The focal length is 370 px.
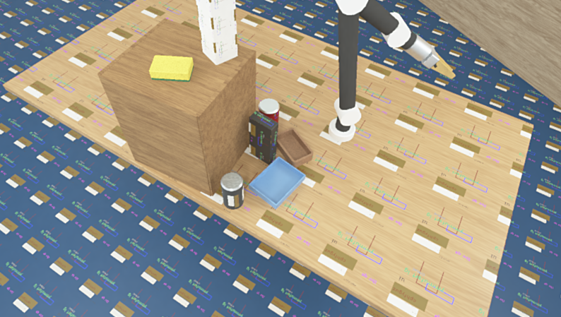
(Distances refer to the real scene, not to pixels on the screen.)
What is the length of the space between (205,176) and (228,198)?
0.311ft

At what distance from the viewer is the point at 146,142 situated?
1132mm

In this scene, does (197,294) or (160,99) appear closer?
(160,99)

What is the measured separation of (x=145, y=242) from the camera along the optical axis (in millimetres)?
1790

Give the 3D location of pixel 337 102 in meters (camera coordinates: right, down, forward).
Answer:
(0.198, -0.194, 1.303)

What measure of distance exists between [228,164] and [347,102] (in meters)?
0.44

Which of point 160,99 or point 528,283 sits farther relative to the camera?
point 528,283

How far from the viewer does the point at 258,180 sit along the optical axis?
4.110ft

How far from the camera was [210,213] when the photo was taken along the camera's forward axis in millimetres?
1902

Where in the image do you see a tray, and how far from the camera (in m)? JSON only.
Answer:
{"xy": [294, 147], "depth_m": 1.344}

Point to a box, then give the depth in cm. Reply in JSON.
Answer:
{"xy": [263, 137], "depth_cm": 119.9}

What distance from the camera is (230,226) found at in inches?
73.41

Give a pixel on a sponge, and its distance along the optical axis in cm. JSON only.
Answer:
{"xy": [172, 68], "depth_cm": 95.7}

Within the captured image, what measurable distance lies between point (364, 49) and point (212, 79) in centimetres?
205.8

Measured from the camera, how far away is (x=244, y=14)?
5.991 feet

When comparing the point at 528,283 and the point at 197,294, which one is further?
the point at 528,283

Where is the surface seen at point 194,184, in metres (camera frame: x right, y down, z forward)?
(-0.277, 0.084, 1.198)

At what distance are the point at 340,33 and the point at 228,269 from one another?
1188mm

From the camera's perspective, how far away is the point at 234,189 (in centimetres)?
109.0

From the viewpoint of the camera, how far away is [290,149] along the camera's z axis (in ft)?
4.39
